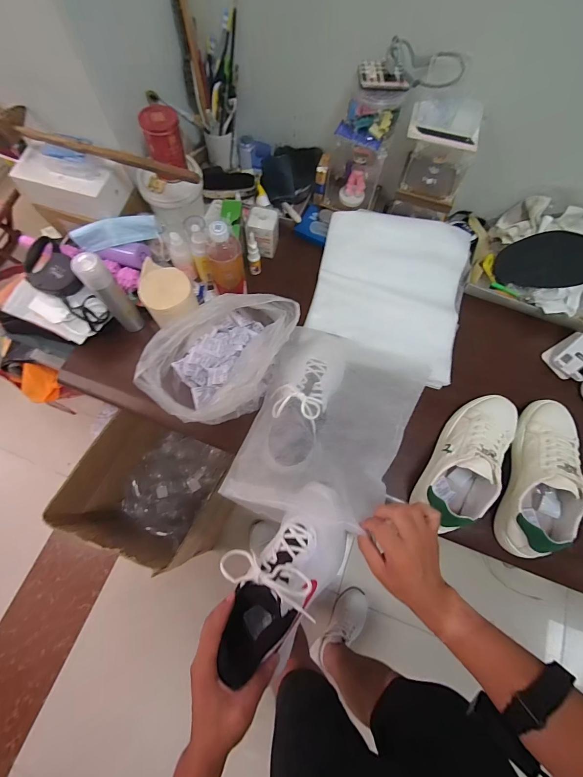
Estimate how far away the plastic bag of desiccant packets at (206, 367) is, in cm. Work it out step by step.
Opposite edges: (134, 382), (298, 304)
Real size across the line of sight ≈ 32.6 cm
Size in the image = √((298 − 134)² + (382 − 304)²) = 182 px
Focal length ≈ 330 px
Distance from the camera = focal length × real size / size in the image = 330 × 32.6 / 182 = 59.1 cm
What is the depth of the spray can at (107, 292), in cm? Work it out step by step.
Opposite edges: (76, 254), (142, 328)
Real size across the line of sight ≈ 18.4 cm
Size in the image = √((142 − 76)² + (328 − 254)²) = 99 px
Distance from the camera = focal length × real size / size in the image = 330 × 18.4 / 99 = 61.3 cm
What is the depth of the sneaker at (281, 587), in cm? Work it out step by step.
Opposite edges: (323, 486), (233, 690)
Real size across the line of sight ≈ 30.2 cm
Size in the image = √((323 − 233)² + (690 − 486)²) = 223 px
Distance from the camera = focal length × real size / size in the image = 330 × 30.2 / 223 = 44.7 cm
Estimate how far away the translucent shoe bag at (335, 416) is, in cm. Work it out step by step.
Opposite edges: (343, 338), (278, 523)
Real size across the line of sight ≈ 33.9 cm
Size in the image = √((343 − 278)² + (523 − 338)²) = 196 px
Distance from the camera = focal length × real size / size in the image = 330 × 33.9 / 196 = 57.1 cm
